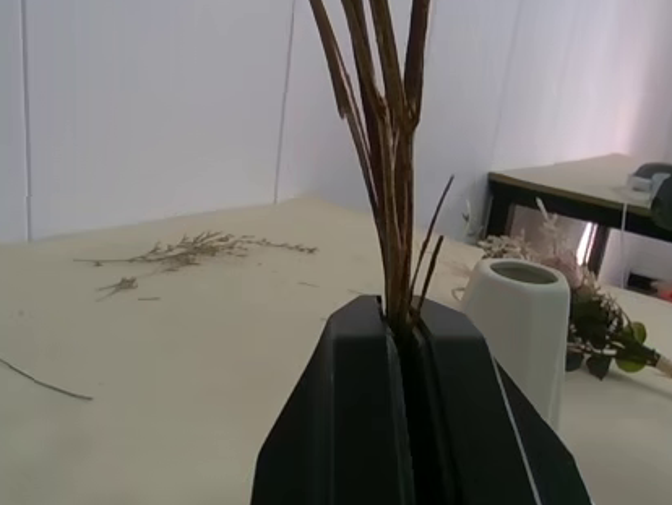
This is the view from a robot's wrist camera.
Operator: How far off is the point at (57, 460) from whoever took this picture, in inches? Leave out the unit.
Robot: 13.4
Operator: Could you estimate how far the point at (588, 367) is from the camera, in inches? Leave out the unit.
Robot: 20.5
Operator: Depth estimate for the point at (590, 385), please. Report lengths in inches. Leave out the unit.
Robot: 20.0
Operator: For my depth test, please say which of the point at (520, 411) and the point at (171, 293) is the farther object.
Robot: point at (171, 293)
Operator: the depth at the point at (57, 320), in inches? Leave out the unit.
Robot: 19.8
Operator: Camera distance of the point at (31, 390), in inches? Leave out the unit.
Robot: 15.9
